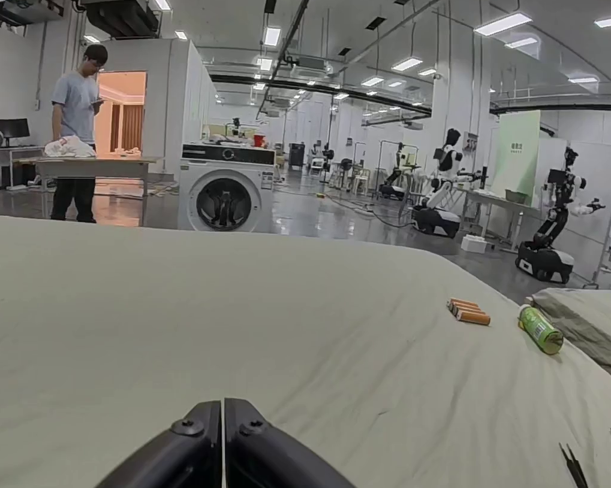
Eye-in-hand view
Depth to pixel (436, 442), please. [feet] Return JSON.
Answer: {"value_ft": 1.1}
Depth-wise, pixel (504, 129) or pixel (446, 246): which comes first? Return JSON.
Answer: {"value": "pixel (446, 246)"}
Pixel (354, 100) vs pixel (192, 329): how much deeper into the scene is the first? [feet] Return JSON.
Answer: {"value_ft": 24.3}
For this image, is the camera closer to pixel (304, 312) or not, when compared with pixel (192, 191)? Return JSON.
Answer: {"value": true}
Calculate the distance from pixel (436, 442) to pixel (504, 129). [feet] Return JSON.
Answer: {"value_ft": 20.1}
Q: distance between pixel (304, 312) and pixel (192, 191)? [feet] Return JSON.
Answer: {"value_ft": 5.5}
